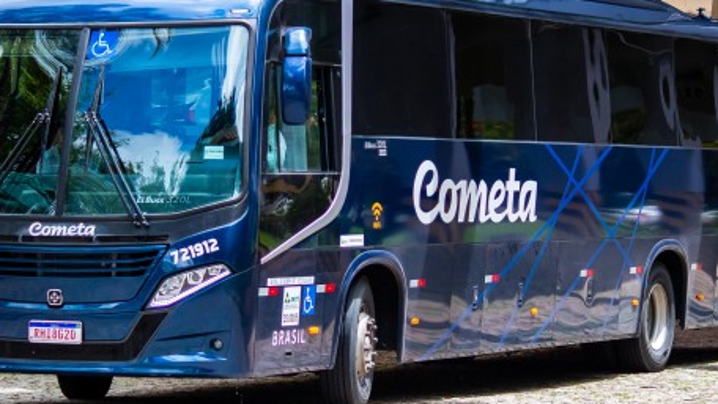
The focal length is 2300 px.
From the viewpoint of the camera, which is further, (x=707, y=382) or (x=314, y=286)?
(x=707, y=382)

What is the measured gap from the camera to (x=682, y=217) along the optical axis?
19.9m

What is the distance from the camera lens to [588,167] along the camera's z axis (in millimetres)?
18174

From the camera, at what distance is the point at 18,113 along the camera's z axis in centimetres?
1409

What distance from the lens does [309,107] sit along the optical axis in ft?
46.9

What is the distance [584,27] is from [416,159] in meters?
3.16

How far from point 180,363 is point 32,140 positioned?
5.48 ft

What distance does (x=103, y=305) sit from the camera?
13.6 meters

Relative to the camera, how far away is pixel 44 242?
45.1ft

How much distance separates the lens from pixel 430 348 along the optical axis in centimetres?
1585

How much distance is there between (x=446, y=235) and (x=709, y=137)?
17.0 feet

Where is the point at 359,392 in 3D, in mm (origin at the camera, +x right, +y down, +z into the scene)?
(5, 1237, 14911)

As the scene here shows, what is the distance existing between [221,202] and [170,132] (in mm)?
517

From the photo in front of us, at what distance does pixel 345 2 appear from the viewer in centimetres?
1487

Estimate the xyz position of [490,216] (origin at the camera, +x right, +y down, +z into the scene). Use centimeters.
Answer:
(95, 10, 1665)

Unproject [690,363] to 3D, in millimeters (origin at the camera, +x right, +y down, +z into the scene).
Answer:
(2941, 1439, 20409)

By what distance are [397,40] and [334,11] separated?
819mm

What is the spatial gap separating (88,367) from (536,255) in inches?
189

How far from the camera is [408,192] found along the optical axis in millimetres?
15566

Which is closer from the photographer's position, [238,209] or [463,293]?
[238,209]
